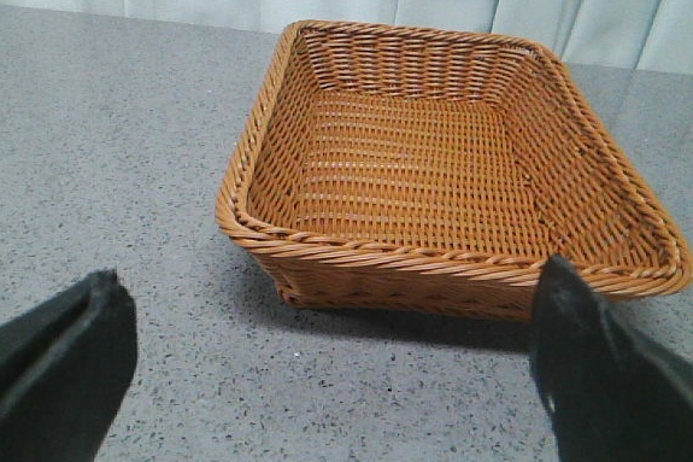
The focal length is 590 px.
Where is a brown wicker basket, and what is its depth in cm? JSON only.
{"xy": [412, 167], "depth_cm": 45.2}
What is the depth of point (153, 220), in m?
0.383
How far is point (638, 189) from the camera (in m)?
0.346
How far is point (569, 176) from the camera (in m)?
0.405
